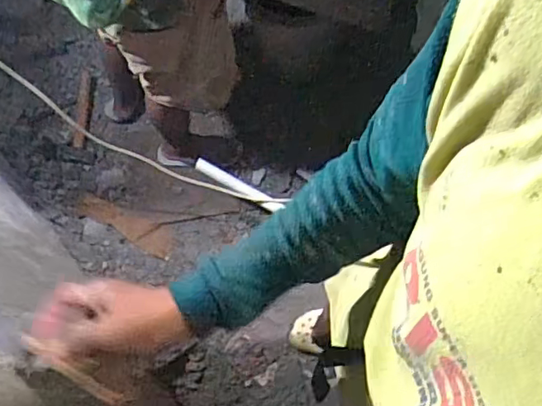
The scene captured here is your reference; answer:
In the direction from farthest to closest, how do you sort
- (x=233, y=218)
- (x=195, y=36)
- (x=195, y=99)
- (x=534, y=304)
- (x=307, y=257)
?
(x=233, y=218), (x=195, y=99), (x=195, y=36), (x=307, y=257), (x=534, y=304)

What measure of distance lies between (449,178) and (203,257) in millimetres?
1308

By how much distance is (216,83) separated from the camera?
1.254 meters

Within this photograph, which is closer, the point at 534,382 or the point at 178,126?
the point at 534,382

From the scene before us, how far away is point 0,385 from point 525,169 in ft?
1.695

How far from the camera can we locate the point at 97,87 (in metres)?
1.709

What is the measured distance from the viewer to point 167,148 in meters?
1.694

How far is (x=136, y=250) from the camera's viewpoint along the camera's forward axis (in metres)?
1.583

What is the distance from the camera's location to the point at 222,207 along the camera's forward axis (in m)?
1.582

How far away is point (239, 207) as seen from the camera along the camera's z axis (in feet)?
5.169

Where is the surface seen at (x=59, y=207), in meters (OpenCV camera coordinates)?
(-0.610, 0.013, 1.612)

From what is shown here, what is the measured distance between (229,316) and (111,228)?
1.178 metres

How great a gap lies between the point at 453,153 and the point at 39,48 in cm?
163.9

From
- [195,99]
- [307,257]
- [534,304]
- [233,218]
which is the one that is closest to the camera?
[534,304]

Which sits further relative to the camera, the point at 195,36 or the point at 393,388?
the point at 195,36

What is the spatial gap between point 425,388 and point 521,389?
0.128 m

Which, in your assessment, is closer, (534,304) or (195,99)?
(534,304)

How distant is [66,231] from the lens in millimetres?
1572

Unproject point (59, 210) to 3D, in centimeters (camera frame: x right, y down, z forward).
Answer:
(-60.9, 2.3, 160.4)

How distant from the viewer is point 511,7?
23.9 cm

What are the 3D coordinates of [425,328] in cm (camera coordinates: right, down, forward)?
(9.2, 7.5, 33.1)

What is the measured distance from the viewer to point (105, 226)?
1611 mm

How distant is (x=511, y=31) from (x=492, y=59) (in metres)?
0.015
